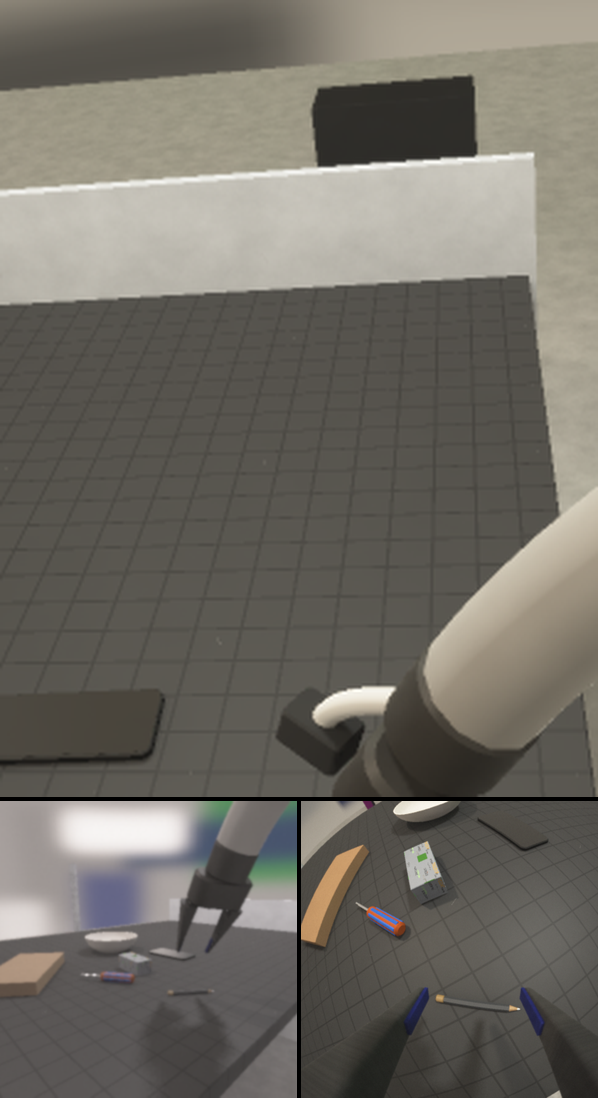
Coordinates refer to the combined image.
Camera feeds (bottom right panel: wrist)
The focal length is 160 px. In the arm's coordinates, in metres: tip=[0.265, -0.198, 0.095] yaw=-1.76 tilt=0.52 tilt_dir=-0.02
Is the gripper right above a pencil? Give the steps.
Pencil: at (475, 1004)
Going straight down, the gripper lands at: (482, 994)
Offset right in the image: about -0.007 m
Offset up in the image: about -0.011 m
Image right, in the arm's axes = (cos(yaw), sin(yaw)) = (cos(-1.76), sin(-1.76)) = (-0.188, -0.982)
Image up, in the arm's axes = (-sin(yaw), cos(yaw)) = (0.982, -0.188)
Move = offset right * image right + offset up * image up = -0.007 * (-0.188, -0.982) + (-0.011) * (0.982, -0.188) = (-0.009, 0.009) m
New position = tip + move = (0.265, -0.198) + (-0.009, 0.009) = (0.256, -0.189) m
Length of the move = sqrt((-0.009)^2 + 0.009^2) = 0.013 m
Lined up (within 0.02 m)? 0.013 < 0.02, so yes
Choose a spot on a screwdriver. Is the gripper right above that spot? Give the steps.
Screwdriver: at (384, 919)
Going straight down, the gripper lands at: (482, 994)
Offset right in the image: about -0.131 m
Offset up in the image: about 0.094 m
Image right, in the arm's axes = (cos(yaw), sin(yaw)) = (cos(-1.76), sin(-1.76)) = (-0.188, -0.982)
Image up, in the arm's axes = (-sin(yaw), cos(yaw)) = (0.982, -0.188)
Move = offset right * image right + offset up * image up = -0.131 * (-0.188, -0.982) + 0.094 * (0.982, -0.188) = (0.117, 0.111) m
New position = tip + move = (0.265, -0.198) + (0.117, 0.111) = (0.382, -0.087) m
Length of the move = sqrt(0.117^2 + 0.111^2) = 0.161 m
Lined up (within 0.02 m)? 0.161 >= 0.02, so no
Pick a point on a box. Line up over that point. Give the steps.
Box: at (424, 873)
Going straight down, the gripper lands at: (482, 994)
Offset right in the image: about -0.072 m
Offset up in the image: about 0.150 m
Image right, in the arm's axes = (cos(yaw), sin(yaw)) = (cos(-1.76), sin(-1.76)) = (-0.188, -0.982)
Image up, in the arm's axes = (-sin(yaw), cos(yaw)) = (0.982, -0.188)
Move = offset right * image right + offset up * image up = -0.072 * (-0.188, -0.982) + 0.150 * (0.982, -0.188) = (0.161, 0.043) m
New position = tip + move = (0.265, -0.198) + (0.161, 0.043) = (0.426, -0.155) m
Length of the move = sqrt(0.161^2 + 0.043^2) = 0.167 m
Already lined up (within 0.02 m)? 0.167 >= 0.02, so no
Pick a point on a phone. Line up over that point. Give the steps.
Phone: at (514, 830)
Going straight down, the gripper lands at: (482, 994)
Offset right in the image: about 0.071 m
Offset up in the image: about 0.285 m
Image right, in the arm's axes = (cos(yaw), sin(yaw)) = (cos(-1.76), sin(-1.76)) = (-0.188, -0.982)
Image up, in the arm's axes = (-sin(yaw), cos(yaw)) = (0.982, -0.188)
Move = offset right * image right + offset up * image up = 0.071 * (-0.188, -0.982) + 0.285 * (0.982, -0.188) = (0.267, -0.123) m
New position = tip + move = (0.265, -0.198) + (0.267, -0.123) = (0.532, -0.321) m
Length of the move = sqrt(0.267^2 + (-0.123)^2) = 0.294 m
Already lined up (within 0.02 m)? 0.294 >= 0.02, so no
